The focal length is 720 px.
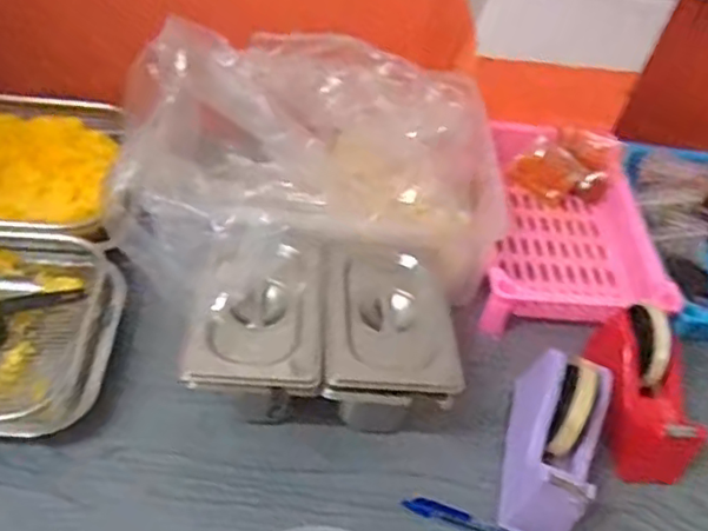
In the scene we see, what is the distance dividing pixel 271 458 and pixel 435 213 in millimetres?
298

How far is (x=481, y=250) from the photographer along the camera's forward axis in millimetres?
748

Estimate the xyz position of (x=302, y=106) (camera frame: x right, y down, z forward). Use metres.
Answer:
(-0.061, -0.186, 0.846)

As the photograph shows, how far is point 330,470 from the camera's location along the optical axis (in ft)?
2.05

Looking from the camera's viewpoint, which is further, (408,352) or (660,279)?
(660,279)

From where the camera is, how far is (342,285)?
65.4 cm

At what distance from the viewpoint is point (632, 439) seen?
63.4 centimetres

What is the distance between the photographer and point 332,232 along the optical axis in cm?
69.2

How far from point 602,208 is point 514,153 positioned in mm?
130

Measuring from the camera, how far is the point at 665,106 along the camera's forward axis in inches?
47.49

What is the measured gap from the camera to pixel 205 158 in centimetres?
86.1

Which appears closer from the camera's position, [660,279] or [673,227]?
[660,279]

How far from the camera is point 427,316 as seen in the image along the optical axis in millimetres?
638

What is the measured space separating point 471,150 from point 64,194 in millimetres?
440

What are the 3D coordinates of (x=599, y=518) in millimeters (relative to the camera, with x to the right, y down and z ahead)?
(214, 222, 622)

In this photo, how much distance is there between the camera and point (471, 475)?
64.5cm

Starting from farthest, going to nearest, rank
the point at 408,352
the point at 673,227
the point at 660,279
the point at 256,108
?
the point at 673,227 → the point at 660,279 → the point at 256,108 → the point at 408,352

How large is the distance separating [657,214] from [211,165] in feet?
1.76

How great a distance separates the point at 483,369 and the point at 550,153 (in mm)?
347

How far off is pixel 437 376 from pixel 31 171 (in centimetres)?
50.4

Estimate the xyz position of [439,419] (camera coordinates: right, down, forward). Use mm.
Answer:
(80, 144, 667)

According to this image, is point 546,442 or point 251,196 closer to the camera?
point 546,442

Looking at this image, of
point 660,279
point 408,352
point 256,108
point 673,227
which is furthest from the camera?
point 673,227
